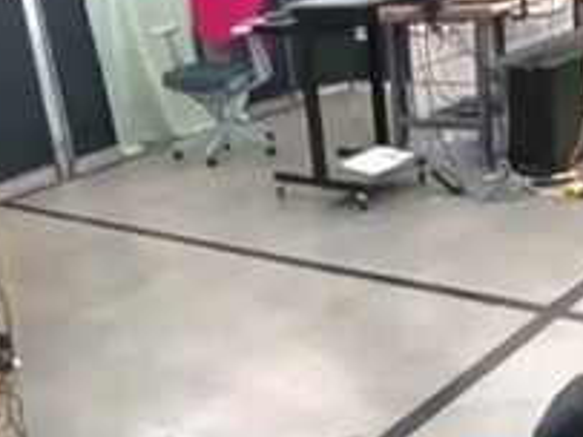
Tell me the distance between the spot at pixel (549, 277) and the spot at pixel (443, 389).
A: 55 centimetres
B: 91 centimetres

B

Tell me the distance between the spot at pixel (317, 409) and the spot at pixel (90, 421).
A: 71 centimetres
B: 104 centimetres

A

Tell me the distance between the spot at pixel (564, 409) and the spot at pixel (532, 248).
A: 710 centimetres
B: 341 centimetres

B

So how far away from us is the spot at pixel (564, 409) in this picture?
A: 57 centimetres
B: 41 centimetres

B

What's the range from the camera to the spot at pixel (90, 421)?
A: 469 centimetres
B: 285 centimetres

B

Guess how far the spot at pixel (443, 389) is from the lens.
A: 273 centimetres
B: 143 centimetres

A

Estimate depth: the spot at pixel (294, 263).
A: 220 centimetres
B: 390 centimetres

B

